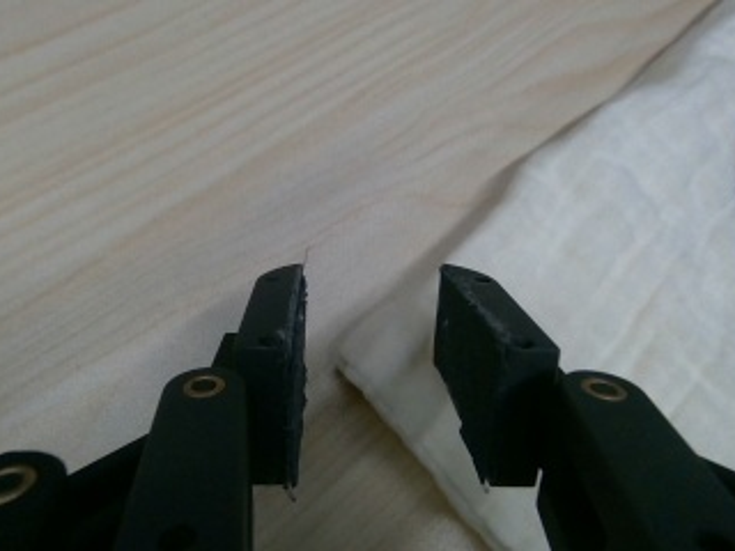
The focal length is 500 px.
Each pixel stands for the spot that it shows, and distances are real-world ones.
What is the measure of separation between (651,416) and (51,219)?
139 mm

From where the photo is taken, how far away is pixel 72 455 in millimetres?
105

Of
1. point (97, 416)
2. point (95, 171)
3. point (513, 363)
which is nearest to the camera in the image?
point (513, 363)

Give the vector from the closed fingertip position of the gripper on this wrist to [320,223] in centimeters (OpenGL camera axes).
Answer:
(-1.4, 2.1, -2.1)

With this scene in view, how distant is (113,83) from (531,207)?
13.0cm

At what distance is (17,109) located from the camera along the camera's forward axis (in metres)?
0.14

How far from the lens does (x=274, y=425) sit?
0.07 meters

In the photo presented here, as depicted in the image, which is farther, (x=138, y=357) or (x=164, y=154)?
(x=164, y=154)

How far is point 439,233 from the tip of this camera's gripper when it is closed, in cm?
3.5

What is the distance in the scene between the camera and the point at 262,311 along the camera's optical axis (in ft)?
0.27

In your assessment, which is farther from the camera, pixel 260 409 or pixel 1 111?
pixel 1 111

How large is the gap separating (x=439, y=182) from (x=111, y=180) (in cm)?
9.2

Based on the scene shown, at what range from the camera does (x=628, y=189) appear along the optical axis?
0.15 m

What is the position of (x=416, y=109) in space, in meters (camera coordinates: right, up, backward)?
(0.015, 0.051, -0.154)

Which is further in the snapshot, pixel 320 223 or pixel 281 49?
pixel 281 49

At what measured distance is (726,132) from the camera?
162mm

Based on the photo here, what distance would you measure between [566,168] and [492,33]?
0.06 metres

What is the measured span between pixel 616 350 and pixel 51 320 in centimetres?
14.0

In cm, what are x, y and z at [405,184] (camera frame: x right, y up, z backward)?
(1.0, 2.6, -14.2)

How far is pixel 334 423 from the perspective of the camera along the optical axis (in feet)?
0.38

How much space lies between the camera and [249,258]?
0.421ft

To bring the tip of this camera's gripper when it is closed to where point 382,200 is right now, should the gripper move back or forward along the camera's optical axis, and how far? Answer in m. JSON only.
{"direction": "forward", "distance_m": 0.025}

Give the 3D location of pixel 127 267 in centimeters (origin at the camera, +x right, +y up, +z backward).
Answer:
(-6.2, 0.2, -12.4)

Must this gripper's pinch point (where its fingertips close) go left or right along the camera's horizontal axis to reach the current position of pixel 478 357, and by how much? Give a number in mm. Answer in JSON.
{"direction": "right", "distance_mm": 17}

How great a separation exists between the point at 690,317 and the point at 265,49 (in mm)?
145

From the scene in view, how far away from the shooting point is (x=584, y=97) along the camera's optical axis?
162 millimetres

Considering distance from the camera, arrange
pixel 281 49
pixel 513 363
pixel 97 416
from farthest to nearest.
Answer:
pixel 281 49, pixel 97 416, pixel 513 363
